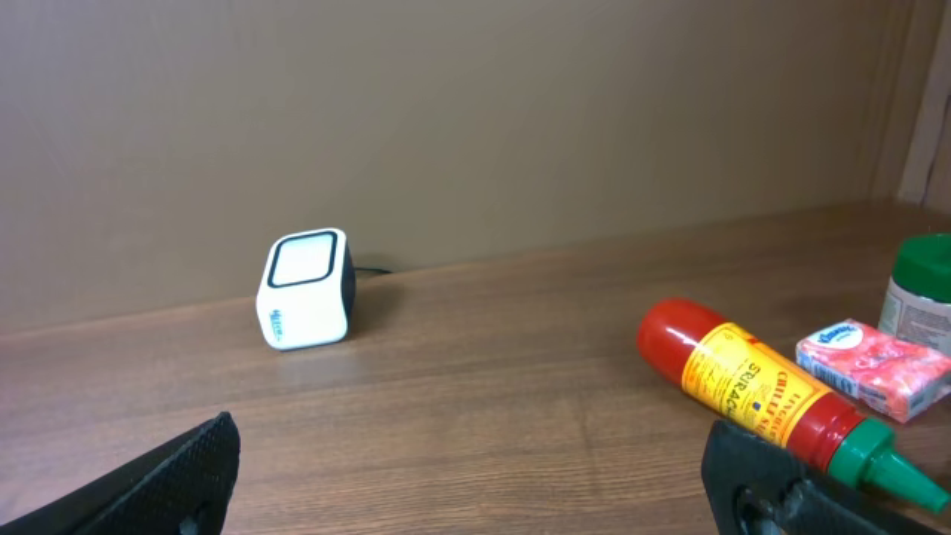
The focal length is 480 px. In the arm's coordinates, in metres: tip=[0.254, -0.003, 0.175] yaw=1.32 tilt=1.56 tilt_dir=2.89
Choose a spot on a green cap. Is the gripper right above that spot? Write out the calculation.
Green cap: pixel (923, 265)
Going straight down, the gripper lands: below the picture
Error right in the picture ≈ 0.291 m
Error up in the picture ≈ 0.222 m
Picture right, in the arm's axes = (cos(yaw), sin(yaw)) = (cos(1.32), sin(1.32)) = (0.248, 0.969)
Picture up, in the arm's axes = (-sin(yaw), cos(yaw)) = (-0.969, 0.248)
Move = error right × picture right + error up × picture up = 0.291 × (0.248, 0.969) + 0.222 × (-0.969, 0.248) = (-0.143, 0.337) m
New position = tip + move = (0.254, -0.003) + (-0.143, 0.337) = (0.111, 0.334) m
Distance to move = √((-0.143)² + 0.337²) = 0.366 m
Lined up (within 0.02 m)? 0.366 ≥ 0.02, so no
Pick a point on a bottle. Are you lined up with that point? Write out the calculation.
Bottle: pixel (705, 354)
Going straight down, the gripper lands: below the picture
Error right in the picture ≈ 0.136 m
Error up in the picture ≈ 0.197 m
Picture right, in the arm's axes = (cos(yaw), sin(yaw)) = (cos(1.32), sin(1.32)) = (0.248, 0.969)
Picture up, in the arm's axes = (-sin(yaw), cos(yaw)) = (-0.969, 0.248)
Move = error right × picture right + error up × picture up = 0.136 × (0.248, 0.969) + 0.197 × (-0.969, 0.248) = (-0.157, 0.181) m
New position = tip + move = (0.254, -0.003) + (-0.157, 0.181) = (0.097, 0.178) m
Distance to move = √((-0.157)² + 0.181²) = 0.240 m
Lined up (within 0.02 m)? 0.240 ≥ 0.02, so no
